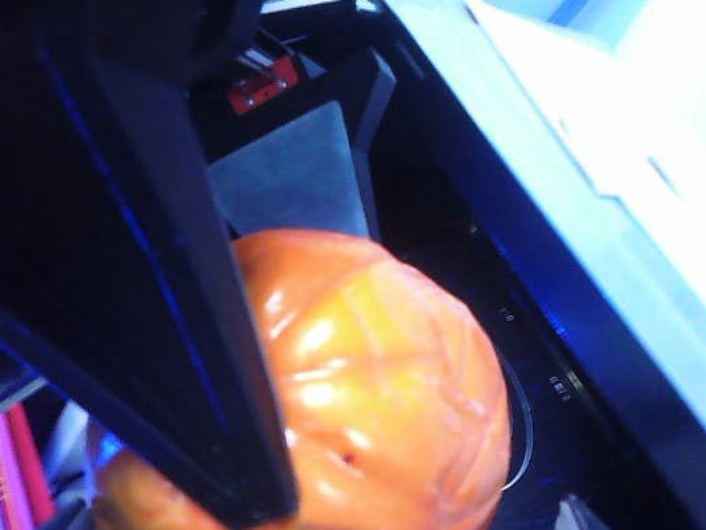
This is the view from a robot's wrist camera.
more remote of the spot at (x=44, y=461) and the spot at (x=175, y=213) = spot at (x=44, y=461)
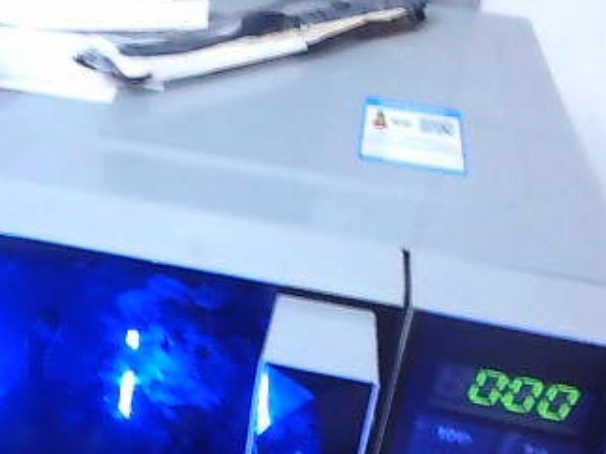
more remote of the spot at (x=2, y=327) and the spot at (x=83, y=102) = spot at (x=83, y=102)
